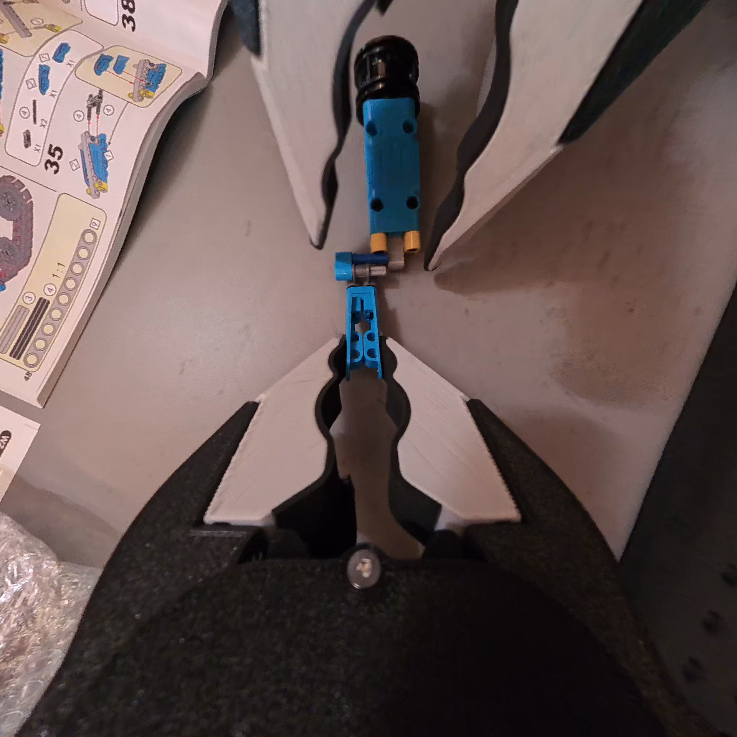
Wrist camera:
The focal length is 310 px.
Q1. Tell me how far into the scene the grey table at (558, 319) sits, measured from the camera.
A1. 0.159m

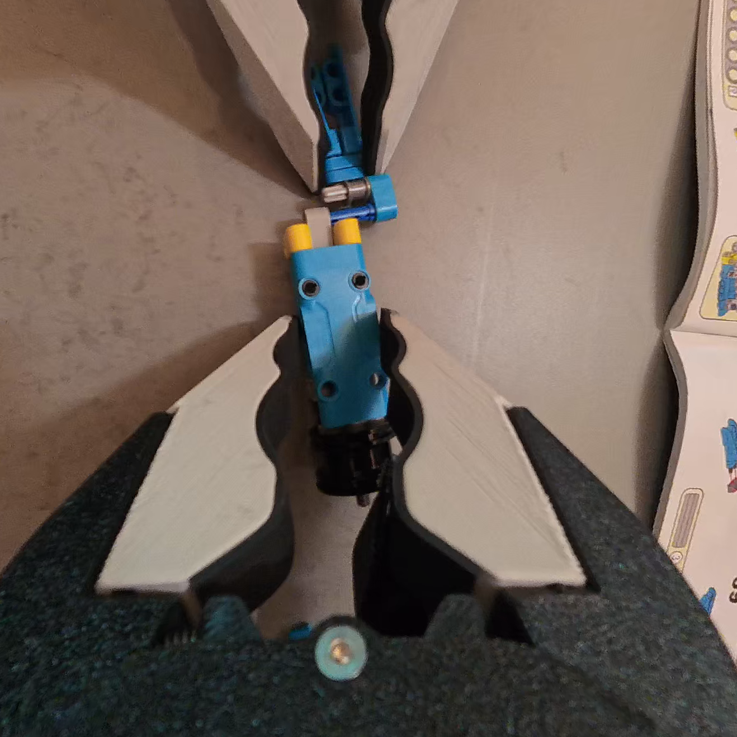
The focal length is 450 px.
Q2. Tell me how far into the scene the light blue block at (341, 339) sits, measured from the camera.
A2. 0.142m

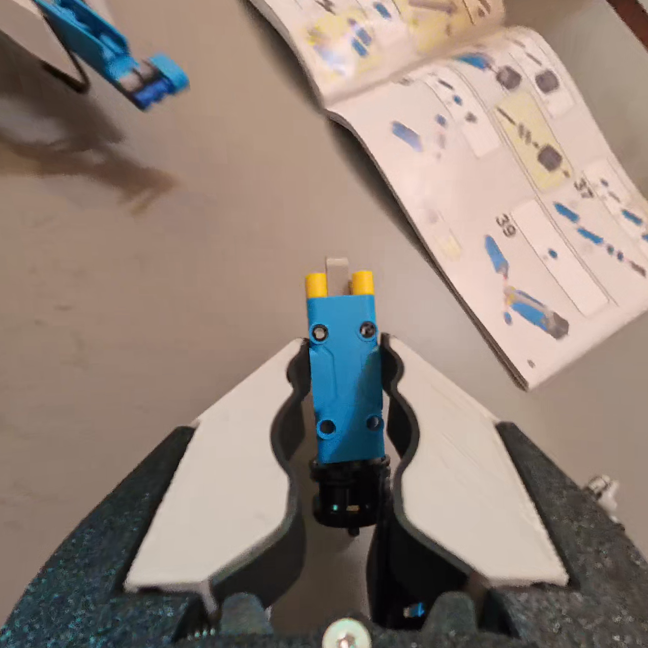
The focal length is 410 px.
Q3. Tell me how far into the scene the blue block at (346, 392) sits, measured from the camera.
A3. 0.134m

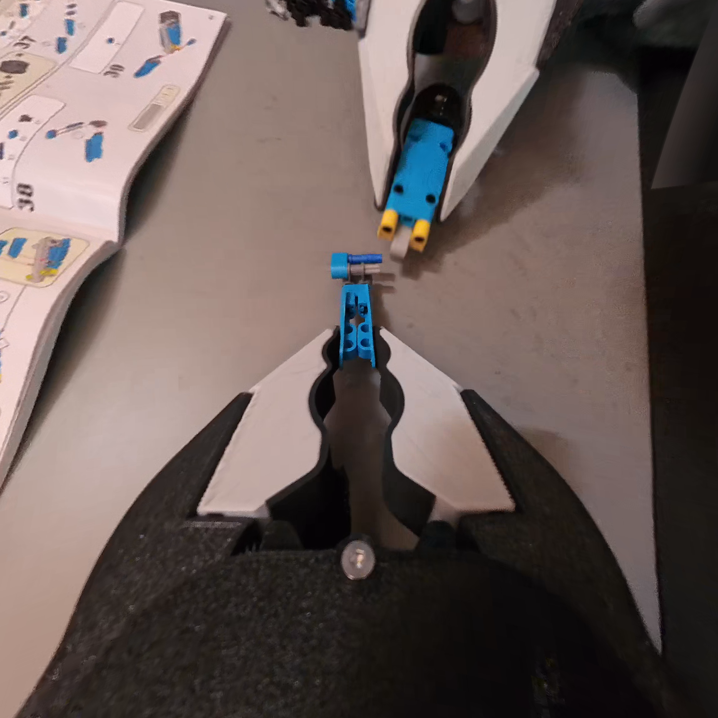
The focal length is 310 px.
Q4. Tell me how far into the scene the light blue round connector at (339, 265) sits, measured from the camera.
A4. 0.148m

